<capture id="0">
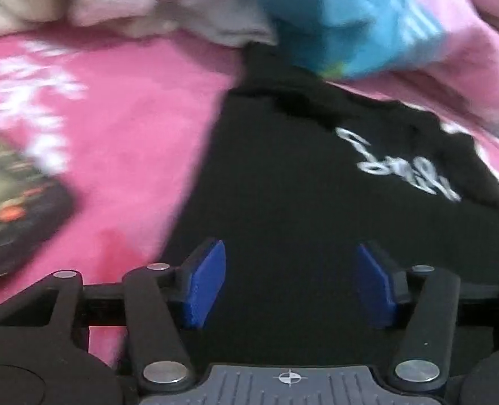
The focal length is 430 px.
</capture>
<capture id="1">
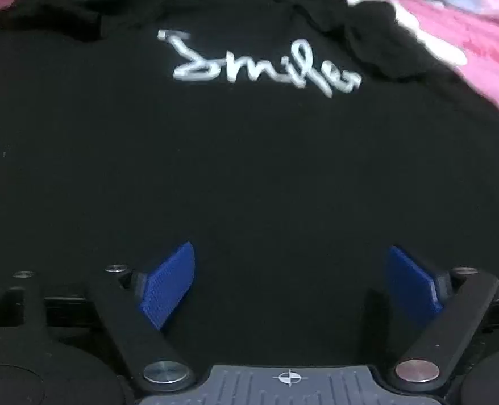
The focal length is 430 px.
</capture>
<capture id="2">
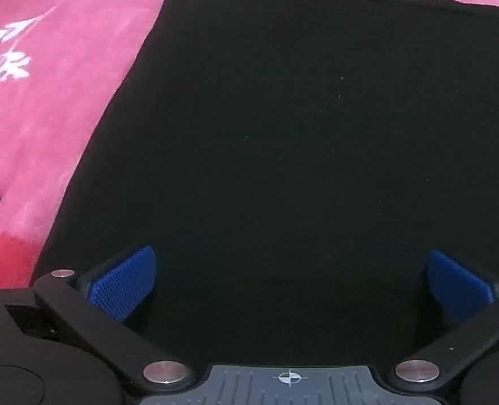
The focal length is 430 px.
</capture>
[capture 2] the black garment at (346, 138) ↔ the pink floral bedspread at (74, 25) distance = 22.0 centimeters.
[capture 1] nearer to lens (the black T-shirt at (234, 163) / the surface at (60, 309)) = The surface at (60, 309).
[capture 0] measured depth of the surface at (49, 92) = 25.9 centimeters.
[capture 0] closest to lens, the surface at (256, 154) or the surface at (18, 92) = The surface at (18, 92).
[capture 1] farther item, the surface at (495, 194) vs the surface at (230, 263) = The surface at (495, 194).
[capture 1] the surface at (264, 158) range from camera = 21.9 centimeters.
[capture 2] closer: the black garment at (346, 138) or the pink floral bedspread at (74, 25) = The black garment.
